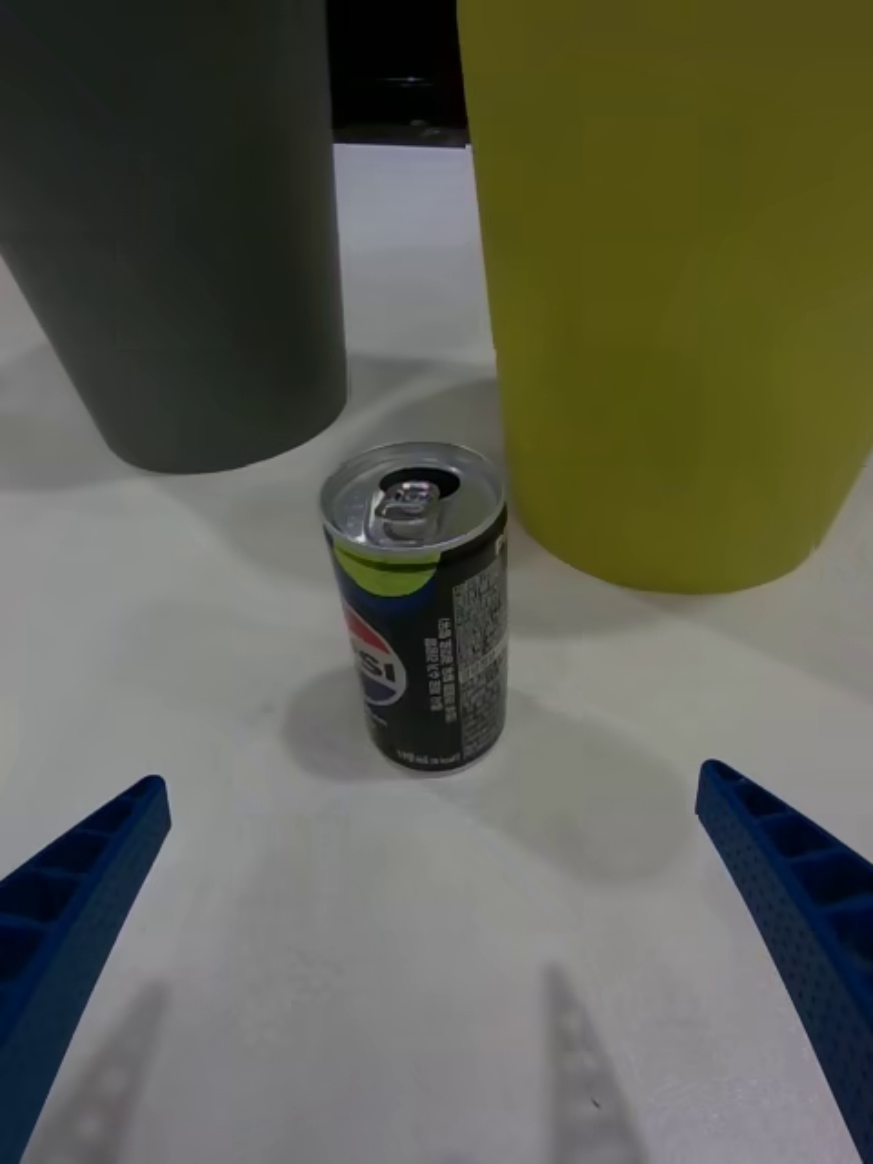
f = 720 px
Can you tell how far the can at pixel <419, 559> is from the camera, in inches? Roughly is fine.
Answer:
7 in
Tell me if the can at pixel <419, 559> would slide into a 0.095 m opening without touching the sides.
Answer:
yes
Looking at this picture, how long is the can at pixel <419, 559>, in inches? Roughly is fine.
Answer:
4 in
